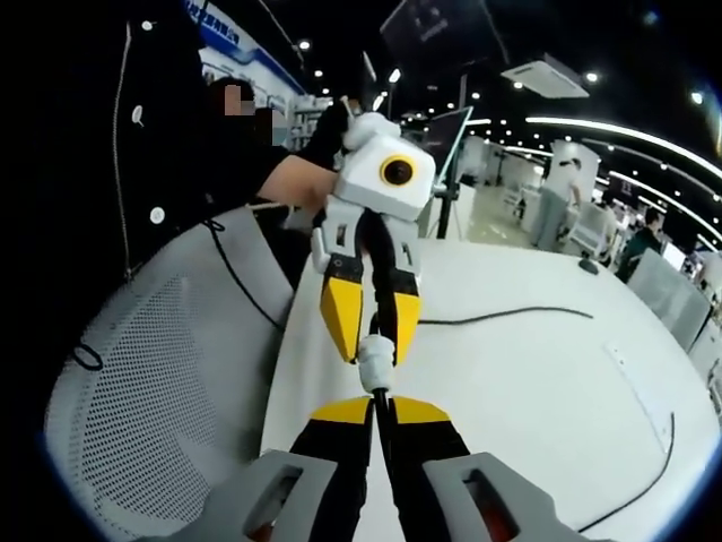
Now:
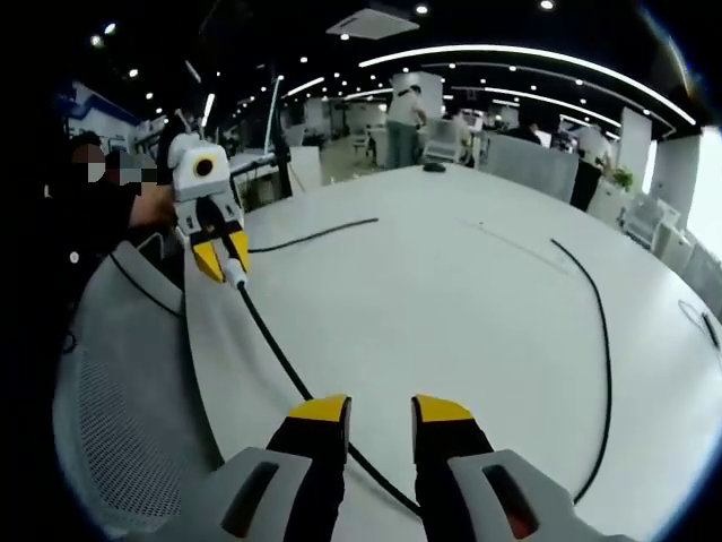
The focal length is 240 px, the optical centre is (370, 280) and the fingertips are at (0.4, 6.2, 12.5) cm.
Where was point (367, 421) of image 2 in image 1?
out of view
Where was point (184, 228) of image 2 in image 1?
[329, 237]
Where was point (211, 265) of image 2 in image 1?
[345, 325]
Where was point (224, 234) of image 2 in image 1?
[384, 287]
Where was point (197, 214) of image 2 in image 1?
[356, 230]
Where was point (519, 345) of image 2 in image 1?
out of view
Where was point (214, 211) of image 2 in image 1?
[383, 240]
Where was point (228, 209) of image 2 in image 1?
[405, 251]
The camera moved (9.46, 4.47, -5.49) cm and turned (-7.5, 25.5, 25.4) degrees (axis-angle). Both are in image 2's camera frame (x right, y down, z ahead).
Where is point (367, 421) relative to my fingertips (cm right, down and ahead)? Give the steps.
Same point in image 1: out of view, so can't triangulate
Depth ~ 19.3 cm
Right of the camera ~ -0.2 cm
Down from the camera ~ 13.0 cm
Offset = (right, down, depth) - fingertips = (-0.2, 13.0, 19.3) - (0.4, 6.2, 12.5) = (-0.6, 6.8, 6.8) cm
Would closing now pinch that exact spot? no
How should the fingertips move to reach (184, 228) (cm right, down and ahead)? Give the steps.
Same point in image 1: (329, 237)
Lens distortion: too large to triangulate
Depth ~ 20.3 cm
Right of the camera ~ -20.6 cm
Down from the camera ~ -5.8 cm
Offset = (right, down, depth) - fingertips = (-20.6, -5.8, 20.3) - (0.4, 6.2, 12.5) = (-21.0, -12.0, 7.8) cm
Would closing now pinch that exact spot? no
